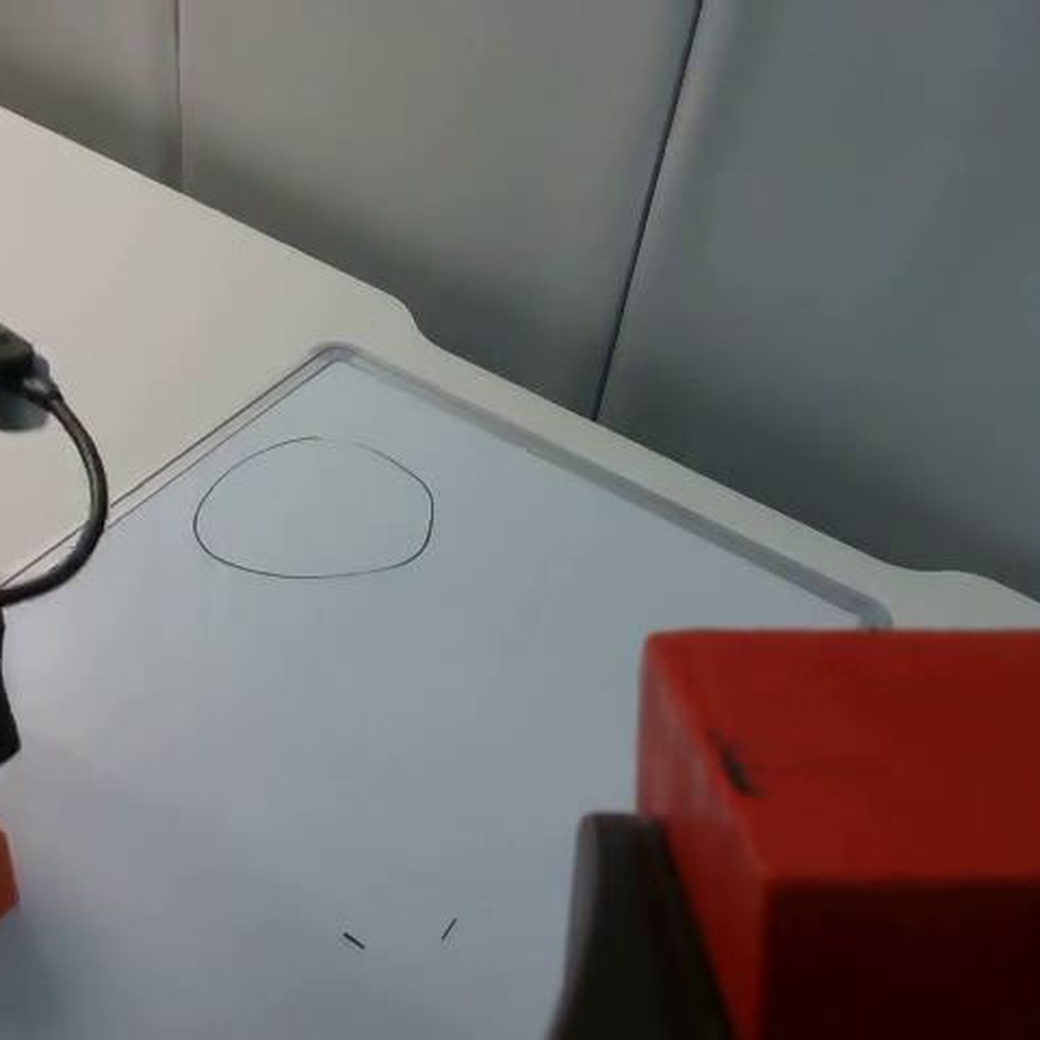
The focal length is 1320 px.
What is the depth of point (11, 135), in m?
1.02
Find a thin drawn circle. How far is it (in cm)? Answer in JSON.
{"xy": [278, 445], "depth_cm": 78.7}
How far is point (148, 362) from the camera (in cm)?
83.8
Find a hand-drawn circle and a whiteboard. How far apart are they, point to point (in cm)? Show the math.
Hand-drawn circle: at (313, 508), depth ≈ 74.9 cm
Whiteboard: at (326, 698), depth ≈ 64.9 cm
Difference across the image ≈ 9.9 cm
Depth difference = 74.9 - 64.9 = 10.0 cm
Total distance = √(difference across the image² + depth difference²) = √(9.9² + 10.0²) = 14.1 cm
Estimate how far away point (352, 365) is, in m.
0.86
